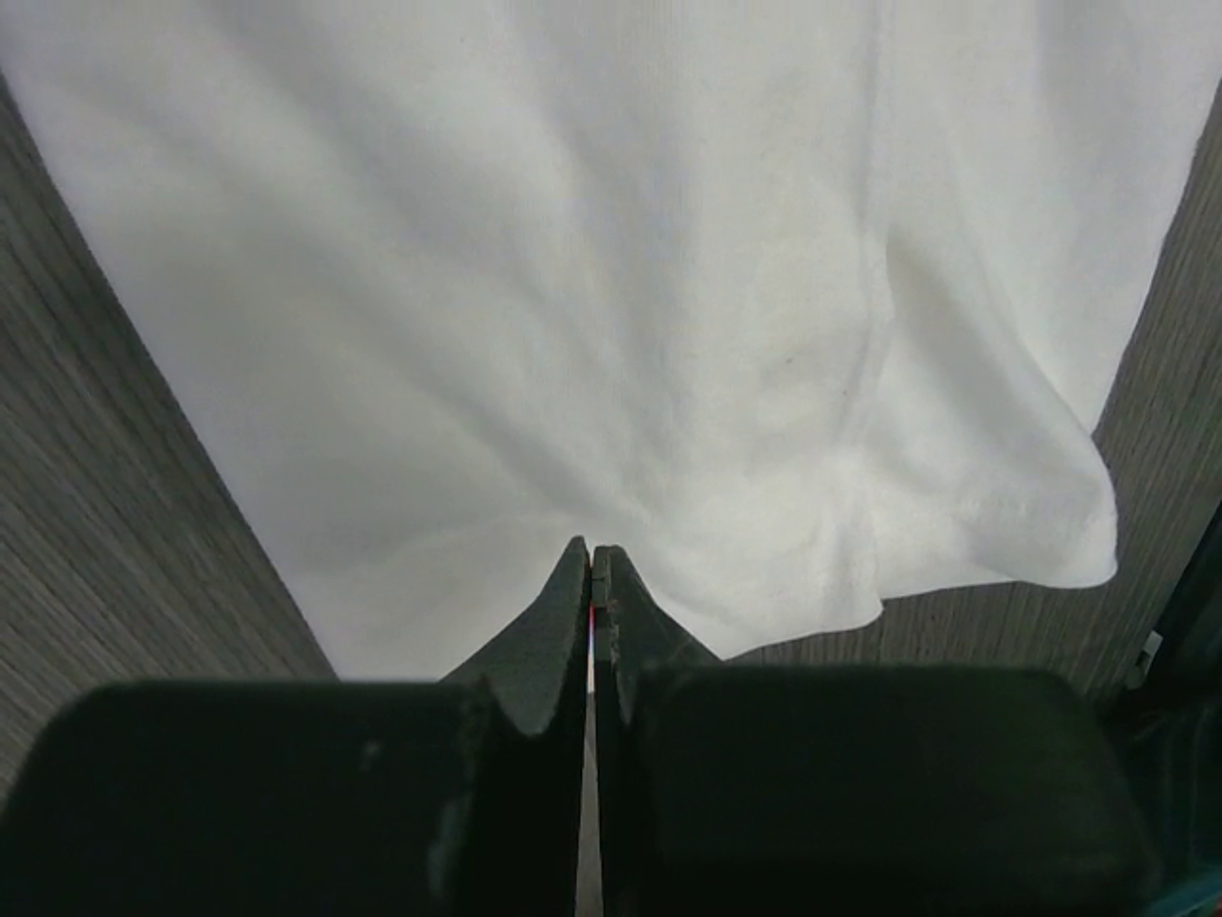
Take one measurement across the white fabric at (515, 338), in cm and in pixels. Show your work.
Physical size ≈ 21.2 cm
Edge pixels: (142, 338), (1127, 338)
Apparent size = 1127 - 142 = 985 px
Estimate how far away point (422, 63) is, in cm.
10.9
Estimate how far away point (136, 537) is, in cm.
14.8
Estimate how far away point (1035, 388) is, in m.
0.166
